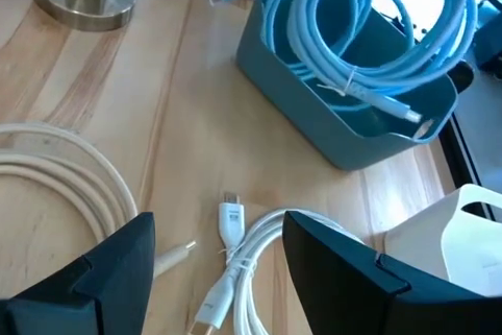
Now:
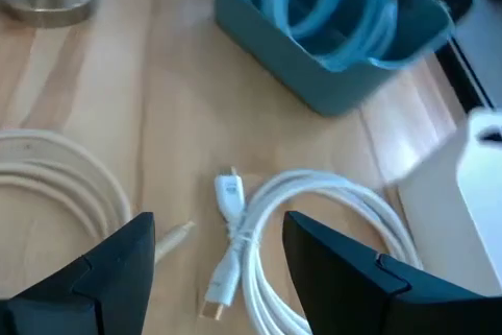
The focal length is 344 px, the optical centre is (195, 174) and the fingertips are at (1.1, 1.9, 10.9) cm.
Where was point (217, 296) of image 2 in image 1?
[208, 318]
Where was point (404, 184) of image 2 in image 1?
[391, 238]
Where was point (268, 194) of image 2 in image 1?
[266, 226]
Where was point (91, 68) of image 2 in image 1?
[116, 77]
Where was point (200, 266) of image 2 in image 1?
[195, 287]
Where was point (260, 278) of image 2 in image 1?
[250, 307]
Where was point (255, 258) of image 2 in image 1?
[248, 286]
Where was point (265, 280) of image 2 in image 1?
[254, 310]
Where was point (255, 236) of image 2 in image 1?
[251, 265]
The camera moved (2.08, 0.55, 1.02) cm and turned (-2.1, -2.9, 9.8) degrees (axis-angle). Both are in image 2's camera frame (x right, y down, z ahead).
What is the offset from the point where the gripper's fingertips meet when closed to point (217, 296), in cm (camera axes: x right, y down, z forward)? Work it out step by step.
Same point in image 1: (208, 318)
Lens distortion: small
Corrected for the turn = (208, 318) rotated by (2.1, 2.9, -9.8) degrees = (248, 298)
Shift in x = 248 − 217 = 31 px
Pixels from centre = 248 − 195 = 53 px
Depth = (focal length × move right − pixels from centre × move ahead) ÷ shift = (344 × 2.08 − 53 × 1.02) ÷ 31 = (715.52 − 54.06) ÷ 31 = 661.46 ÷ 31 = 21.3 cm
Right of the camera = (x − centre x) × depth ÷ focal length = (217 − 195) × 21.3 ÷ 344 = 1.4 cm
Down from the camera = (y − centre y) × depth ÷ focal length = (296 − 174) × 21.3 ÷ 344 = 7.6 cm
Offset = (right, down, depth) − fingertips = (1.4, 7.6, 21.3) − (1.1, 1.9, 10.9) = (0.3, 5.7, 10.4) cm
Between the fingers? no
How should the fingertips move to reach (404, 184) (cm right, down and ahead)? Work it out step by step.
Same point in image 1: (391, 238)
Lens distortion: small
Corrected for the turn = (391, 238) rotated by (2.1, 2.9, -9.8) degrees = (421, 190)
Shift in x = 421 − 404 = 17 px
Pixels from centre = 421 − 195 = 226 px
Depth = (focal length × move right − pixels from centre × move ahead) ÷ shift = (344 × 2.08 − 226 × 1.02) ÷ 17 = (715.52 − 230.52) ÷ 17 = 485 ÷ 17 = 28.5 cm
Right of the camera ≈ 17.5 cm
Down from the camera ≈ 0.8 cm
Offset = (right, down, depth) − fingertips = (17.5, 0.8, 28.5) − (1.1, 1.9, 10.9) = (16.4, -1.1, 17.6) cm
Between the fingers? no
